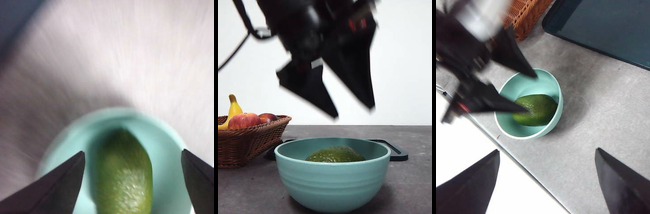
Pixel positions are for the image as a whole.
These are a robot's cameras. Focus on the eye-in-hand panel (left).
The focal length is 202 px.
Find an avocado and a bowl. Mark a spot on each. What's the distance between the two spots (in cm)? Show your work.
Avocado: pixel (124, 178), depth ≈ 15.8 cm
Bowl: pixel (166, 147), depth ≈ 18.1 cm
Offset in the image plane ≈ 4.2 cm
Depth offset = 18.1 - 15.8 = 2.3 cm
Straight-line distance = √(offset in the image plane² + depth offset²) = √(4.2² + 2.3²) = 4.8 cm
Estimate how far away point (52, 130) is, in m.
0.199
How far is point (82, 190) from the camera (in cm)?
19.9
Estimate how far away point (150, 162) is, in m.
0.174
